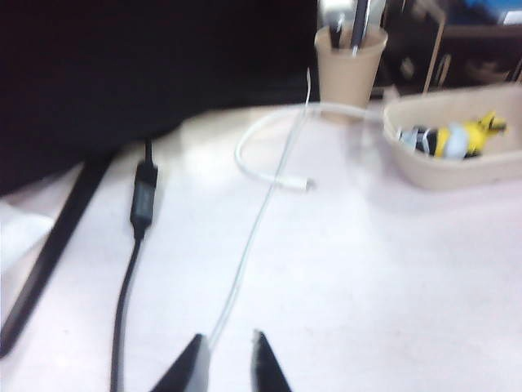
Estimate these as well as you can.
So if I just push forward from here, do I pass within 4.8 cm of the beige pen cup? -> No.
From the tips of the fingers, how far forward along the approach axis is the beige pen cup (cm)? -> The beige pen cup lies ahead of the gripper tips, along the gripper axis, by 33.7 cm.
